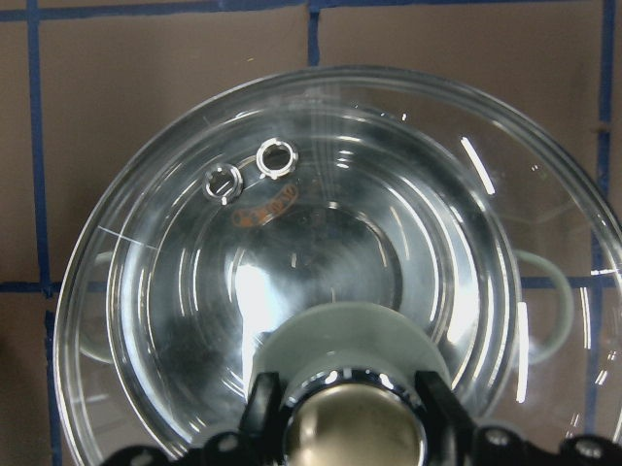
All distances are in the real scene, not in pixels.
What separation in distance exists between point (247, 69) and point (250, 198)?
0.172m

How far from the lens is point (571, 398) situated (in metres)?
0.385

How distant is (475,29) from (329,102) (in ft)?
0.729

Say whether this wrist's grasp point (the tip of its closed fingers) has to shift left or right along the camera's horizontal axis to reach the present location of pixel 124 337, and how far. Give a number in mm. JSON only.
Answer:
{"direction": "left", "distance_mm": 107}

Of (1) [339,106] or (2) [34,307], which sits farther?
(2) [34,307]

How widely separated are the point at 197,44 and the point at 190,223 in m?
0.210

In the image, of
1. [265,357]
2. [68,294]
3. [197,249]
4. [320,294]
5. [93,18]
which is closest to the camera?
[265,357]

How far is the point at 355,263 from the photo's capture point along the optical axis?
0.959ft

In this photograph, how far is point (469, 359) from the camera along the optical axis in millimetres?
267

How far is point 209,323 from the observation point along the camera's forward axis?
26.8 cm

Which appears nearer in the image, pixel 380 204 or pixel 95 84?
pixel 380 204

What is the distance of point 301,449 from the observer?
0.421ft

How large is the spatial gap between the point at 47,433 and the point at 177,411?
256mm

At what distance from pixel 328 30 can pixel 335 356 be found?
1.004 ft

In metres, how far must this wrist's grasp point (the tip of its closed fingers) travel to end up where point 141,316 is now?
0.127

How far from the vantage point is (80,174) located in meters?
0.391

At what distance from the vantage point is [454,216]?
0.258m

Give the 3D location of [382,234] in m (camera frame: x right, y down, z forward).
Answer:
(0.042, 0.003, 0.285)

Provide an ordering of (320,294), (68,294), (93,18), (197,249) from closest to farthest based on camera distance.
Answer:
(68,294) → (197,249) → (320,294) → (93,18)

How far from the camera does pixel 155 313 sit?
0.789ft

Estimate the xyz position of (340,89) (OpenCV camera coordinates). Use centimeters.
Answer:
(1.1, -6.6, 21.0)

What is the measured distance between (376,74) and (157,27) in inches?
10.24

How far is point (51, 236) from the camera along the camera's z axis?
15.57 inches

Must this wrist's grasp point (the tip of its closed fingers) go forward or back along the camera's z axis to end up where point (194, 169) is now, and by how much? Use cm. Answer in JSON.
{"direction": "forward", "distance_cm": 6.2}

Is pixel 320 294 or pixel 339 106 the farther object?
pixel 320 294

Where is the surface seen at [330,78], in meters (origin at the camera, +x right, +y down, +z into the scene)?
(0.006, -0.070, 0.206)

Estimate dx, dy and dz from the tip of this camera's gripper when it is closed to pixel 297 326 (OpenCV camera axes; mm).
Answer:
(-18, -24, 8)
